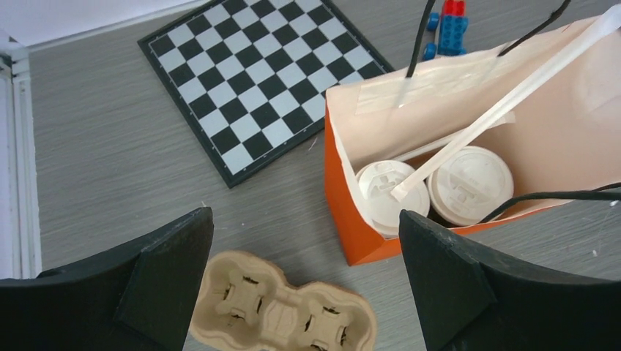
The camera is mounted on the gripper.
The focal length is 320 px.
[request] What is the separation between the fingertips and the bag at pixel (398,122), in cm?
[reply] roughly 18.5 centimeters
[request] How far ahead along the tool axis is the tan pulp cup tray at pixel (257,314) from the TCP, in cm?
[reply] roughly 3.8 centimeters
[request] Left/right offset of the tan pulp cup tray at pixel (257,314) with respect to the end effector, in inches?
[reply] left: 2.5 inches
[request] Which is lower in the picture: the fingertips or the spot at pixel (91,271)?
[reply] the spot at pixel (91,271)
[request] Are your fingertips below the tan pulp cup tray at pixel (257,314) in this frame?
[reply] no
